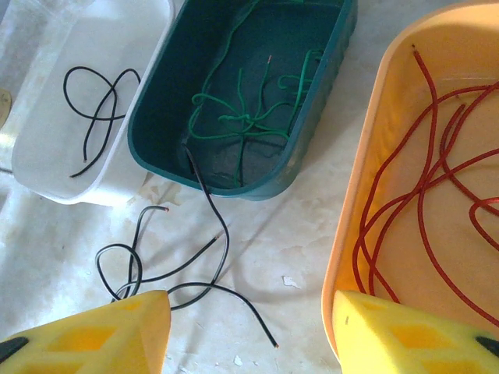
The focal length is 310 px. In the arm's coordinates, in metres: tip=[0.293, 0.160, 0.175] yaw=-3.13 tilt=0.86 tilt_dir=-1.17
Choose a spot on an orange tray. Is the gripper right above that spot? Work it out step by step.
Orange tray: pixel (366, 156)
Going straight down, the gripper lands at: (318, 299)
Offset right in the image ≈ 0.037 m
Offset up in the image ≈ 0.086 m
Image right, in the arm's axes = (cos(yaw), sin(yaw)) = (cos(-3.13), sin(-3.13)) = (-1.000, -0.012)
Image up, in the arm's axes = (-sin(yaw), cos(yaw)) = (0.012, -1.000)
Move = offset right × image right + offset up × image up = 0.037 × (-1.000, -0.012) + 0.086 × (0.012, -1.000) = (-0.036, -0.086) m
Goal = tip + move = (0.293, 0.160) + (-0.036, -0.086) = (0.257, 0.074) m
Length of the move = √((-0.036)² + (-0.086)²) = 0.093 m
Lined up (within 0.02 m)? 0.093 ≥ 0.02, so no
